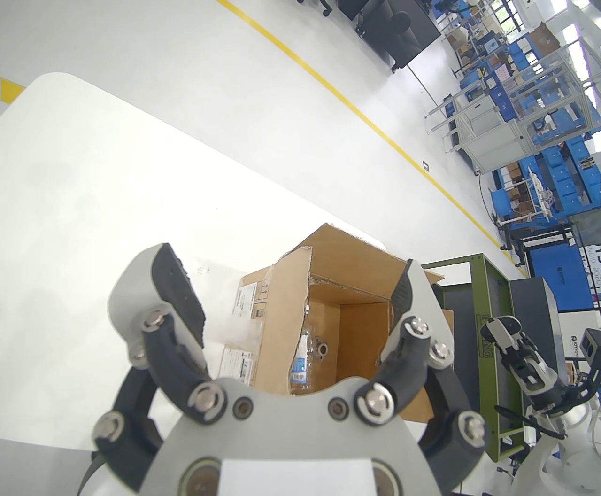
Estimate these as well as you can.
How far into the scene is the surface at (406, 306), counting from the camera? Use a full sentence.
Relative to the camera, the surface at (406, 306) sits at a depth of 0.096 m.
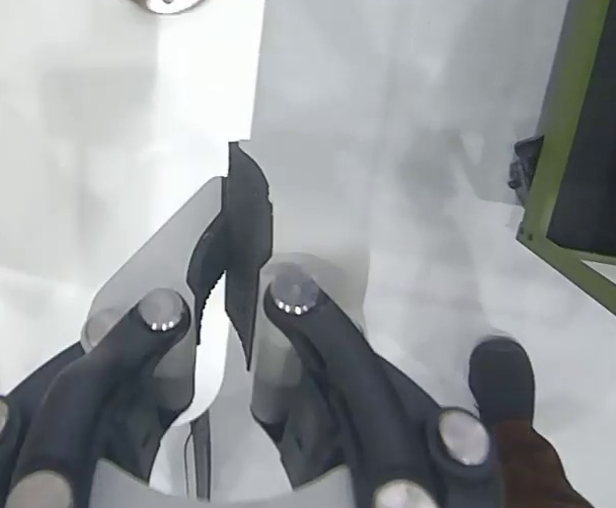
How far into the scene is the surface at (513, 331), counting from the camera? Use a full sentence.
Relative to the camera, the surface at (513, 331) sits at a depth of 0.944 m.
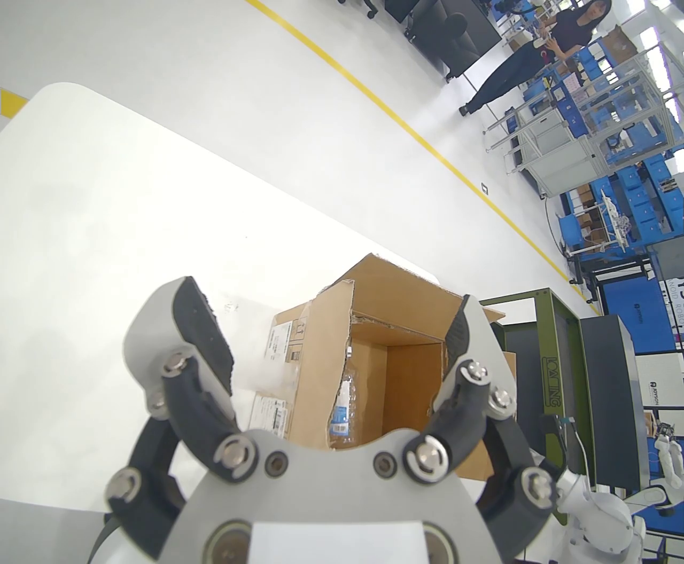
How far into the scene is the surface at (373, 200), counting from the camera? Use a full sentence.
Relative to the camera, the surface at (373, 200) sits at a depth of 1.663 m.
